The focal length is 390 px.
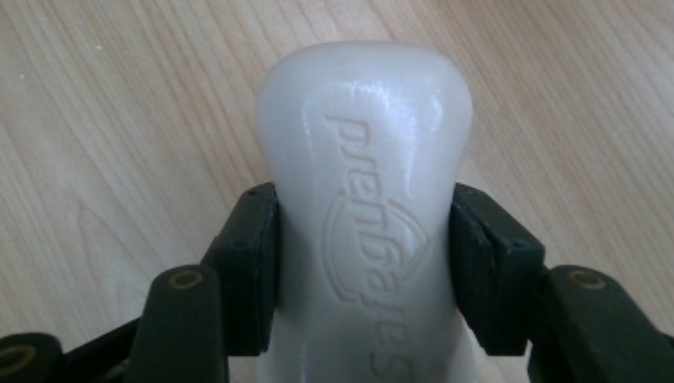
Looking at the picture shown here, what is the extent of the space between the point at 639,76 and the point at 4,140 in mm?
229

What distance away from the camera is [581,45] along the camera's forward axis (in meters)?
0.14

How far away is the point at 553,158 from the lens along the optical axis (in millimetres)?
139

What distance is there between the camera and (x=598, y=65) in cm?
14.1

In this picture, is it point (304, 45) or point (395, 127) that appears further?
point (304, 45)

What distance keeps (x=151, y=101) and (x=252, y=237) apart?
93 millimetres

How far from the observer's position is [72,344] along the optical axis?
13.3 cm

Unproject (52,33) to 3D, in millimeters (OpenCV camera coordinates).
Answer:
(-103, -57, 138)

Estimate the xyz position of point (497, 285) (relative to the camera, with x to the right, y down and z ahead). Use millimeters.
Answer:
(29, 17, 71)

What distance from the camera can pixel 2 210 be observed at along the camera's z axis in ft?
0.45

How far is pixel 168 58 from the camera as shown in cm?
13.8

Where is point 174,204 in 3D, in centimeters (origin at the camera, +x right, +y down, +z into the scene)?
(-5.7, 0.5, 13.6)

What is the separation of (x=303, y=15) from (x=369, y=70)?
0.252 ft

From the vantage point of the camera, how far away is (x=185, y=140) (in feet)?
0.45

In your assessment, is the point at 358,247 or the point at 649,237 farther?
the point at 649,237

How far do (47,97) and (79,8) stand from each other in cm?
3.5

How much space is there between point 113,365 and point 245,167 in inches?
3.25

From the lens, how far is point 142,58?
0.14m

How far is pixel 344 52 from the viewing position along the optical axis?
0.262 ft

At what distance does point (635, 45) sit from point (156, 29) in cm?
17.3

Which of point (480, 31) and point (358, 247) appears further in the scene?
point (480, 31)
